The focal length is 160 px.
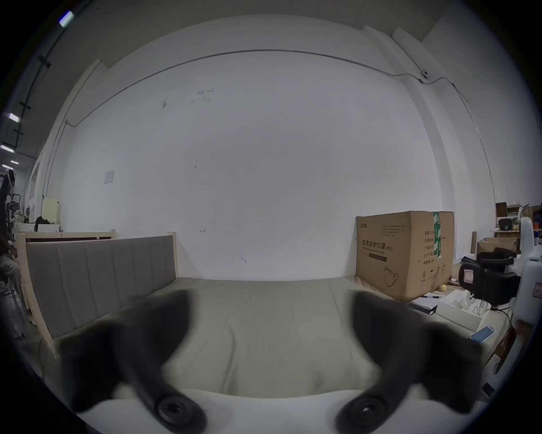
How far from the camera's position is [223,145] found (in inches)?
49.31

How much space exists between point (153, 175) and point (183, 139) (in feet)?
1.436

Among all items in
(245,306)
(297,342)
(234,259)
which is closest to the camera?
(297,342)

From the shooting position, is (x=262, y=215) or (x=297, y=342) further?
(x=262, y=215)

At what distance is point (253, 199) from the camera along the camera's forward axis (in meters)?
1.229

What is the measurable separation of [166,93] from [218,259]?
204.7cm

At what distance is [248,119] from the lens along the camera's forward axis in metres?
1.269

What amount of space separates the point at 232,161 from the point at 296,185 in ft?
1.849

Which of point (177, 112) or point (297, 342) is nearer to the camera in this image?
point (297, 342)

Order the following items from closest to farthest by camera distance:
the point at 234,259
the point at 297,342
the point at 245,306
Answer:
the point at 297,342
the point at 245,306
the point at 234,259

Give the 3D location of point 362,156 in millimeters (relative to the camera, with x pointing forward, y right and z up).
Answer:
(1255, 837, 566)

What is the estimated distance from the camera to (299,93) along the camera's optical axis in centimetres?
129.2

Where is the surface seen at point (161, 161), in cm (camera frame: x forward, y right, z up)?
(124.1, -105.5, 53.5)

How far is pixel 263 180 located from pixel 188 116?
1068mm

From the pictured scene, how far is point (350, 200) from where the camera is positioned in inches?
48.49

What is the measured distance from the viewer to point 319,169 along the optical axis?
1.246 metres

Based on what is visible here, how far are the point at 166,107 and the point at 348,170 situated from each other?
2037mm

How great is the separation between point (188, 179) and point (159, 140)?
0.638 meters

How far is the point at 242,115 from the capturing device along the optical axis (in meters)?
1.271

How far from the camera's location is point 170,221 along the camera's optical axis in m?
1.212

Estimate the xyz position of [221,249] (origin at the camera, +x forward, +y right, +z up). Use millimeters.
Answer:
(1205, -389, -249)

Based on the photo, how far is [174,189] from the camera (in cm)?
122.8
